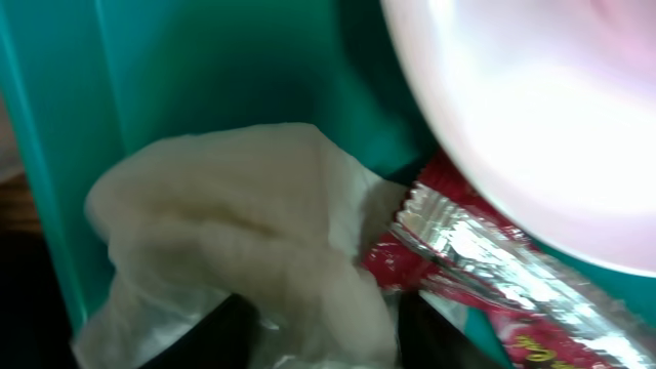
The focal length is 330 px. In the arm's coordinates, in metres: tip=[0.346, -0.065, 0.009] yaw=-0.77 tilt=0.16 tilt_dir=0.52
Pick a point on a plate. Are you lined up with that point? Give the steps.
Plate: at (533, 103)
Going straight down, the gripper lands at: (326, 303)
Offset right in the picture ~ 0.048 m
Offset up in the picture ~ 0.057 m
Picture right, in the arm's axes = (cos(yaw), sin(yaw)) = (cos(-0.77), sin(-0.77)) = (0.718, -0.696)
Picture up, in the arm's axes = (-sin(yaw), cos(yaw)) = (0.696, 0.718)
Move = offset right * picture right + offset up * picture up = 0.048 * (0.718, -0.696) + 0.057 * (0.696, 0.718) = (0.074, 0.008) m
Goal = tip + move = (0.346, -0.065) + (0.074, 0.008) = (0.420, -0.057) m
Distance to move = sqrt(0.074**2 + 0.008**2) = 0.074 m
Lined up (within 0.02 m)? 0.074 >= 0.02, so no
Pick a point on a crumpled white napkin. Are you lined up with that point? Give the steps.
Crumpled white napkin: at (236, 226)
Going straight down, the gripper lands at: (326, 303)
Offset right in the picture ~ -0.023 m
Offset up in the picture ~ 0.025 m
Picture right, in the arm's axes = (cos(yaw), sin(yaw)) = (cos(-0.77), sin(-0.77)) = (0.718, -0.696)
Picture up, in the arm's axes = (-sin(yaw), cos(yaw)) = (0.696, 0.718)
Move = offset right * picture right + offset up * picture up = -0.023 * (0.718, -0.696) + 0.025 * (0.696, 0.718) = (0.001, 0.034) m
Goal = tip + move = (0.346, -0.065) + (0.001, 0.034) = (0.347, -0.031) m
Distance to move = sqrt(0.001**2 + 0.034**2) = 0.034 m
Lined up (within 0.02 m)? 0.034 >= 0.02, so no
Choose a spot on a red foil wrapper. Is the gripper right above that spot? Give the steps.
Red foil wrapper: at (462, 260)
Going straight down, the gripper lands at: (326, 303)
Offset right in the picture ~ 0.034 m
Offset up in the picture ~ 0.018 m
Picture right, in the arm's axes = (cos(yaw), sin(yaw)) = (cos(-0.77), sin(-0.77)) = (0.718, -0.696)
Picture up, in the arm's axes = (-sin(yaw), cos(yaw)) = (0.696, 0.718)
Move = offset right * picture right + offset up * picture up = 0.034 * (0.718, -0.696) + 0.018 * (0.696, 0.718) = (0.037, -0.011) m
Goal = tip + move = (0.346, -0.065) + (0.037, -0.011) = (0.383, -0.076) m
Distance to move = sqrt(0.037**2 + (-0.011)**2) = 0.039 m
Lined up (within 0.02 m)? 0.039 >= 0.02, so no
